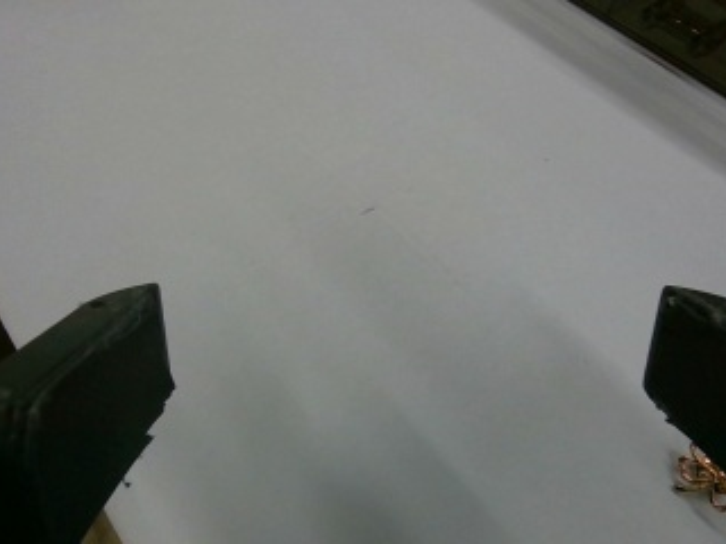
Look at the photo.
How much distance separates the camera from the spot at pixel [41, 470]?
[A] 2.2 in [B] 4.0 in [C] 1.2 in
[A]

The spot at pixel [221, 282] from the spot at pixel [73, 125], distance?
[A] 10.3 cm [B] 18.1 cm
[A]

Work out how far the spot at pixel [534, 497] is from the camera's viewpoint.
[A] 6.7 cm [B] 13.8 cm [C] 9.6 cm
[B]

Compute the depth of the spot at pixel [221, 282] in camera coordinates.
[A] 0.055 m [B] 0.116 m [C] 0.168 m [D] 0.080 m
[C]

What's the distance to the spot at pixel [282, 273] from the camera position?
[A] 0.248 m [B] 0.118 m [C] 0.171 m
[C]

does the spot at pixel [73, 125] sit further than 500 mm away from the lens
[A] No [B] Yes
[A]

